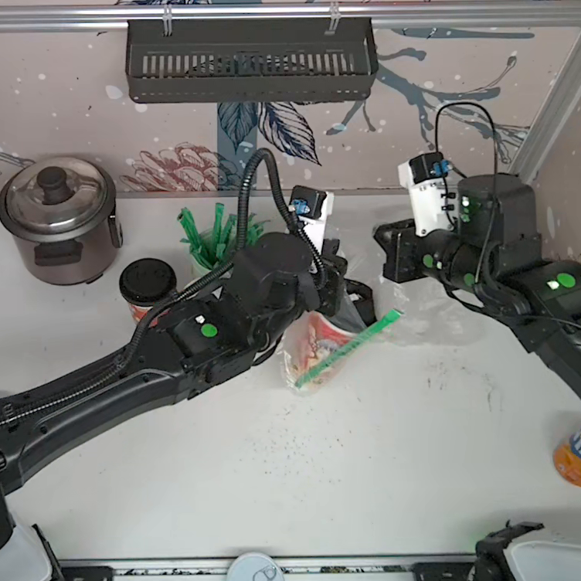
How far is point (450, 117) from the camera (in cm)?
114.8
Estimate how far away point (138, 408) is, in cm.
49.7
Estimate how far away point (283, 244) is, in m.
0.54
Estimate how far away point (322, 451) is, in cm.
87.2
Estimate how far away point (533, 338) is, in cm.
51.0
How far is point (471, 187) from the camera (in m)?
0.56
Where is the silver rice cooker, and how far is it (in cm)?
(61, 221), 93.8 cm
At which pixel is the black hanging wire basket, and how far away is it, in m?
(261, 59), 1.081 m
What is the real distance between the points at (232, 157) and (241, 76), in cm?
19.8
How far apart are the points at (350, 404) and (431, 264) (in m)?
0.38
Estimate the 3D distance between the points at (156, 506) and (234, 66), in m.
0.78
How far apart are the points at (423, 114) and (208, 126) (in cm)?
43.7
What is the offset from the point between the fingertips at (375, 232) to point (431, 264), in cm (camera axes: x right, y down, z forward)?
2.9, 3.7, -12.1
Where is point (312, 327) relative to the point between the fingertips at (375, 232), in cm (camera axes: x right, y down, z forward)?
-8.0, 13.1, 2.4
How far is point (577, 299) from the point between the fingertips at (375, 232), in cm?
28.4
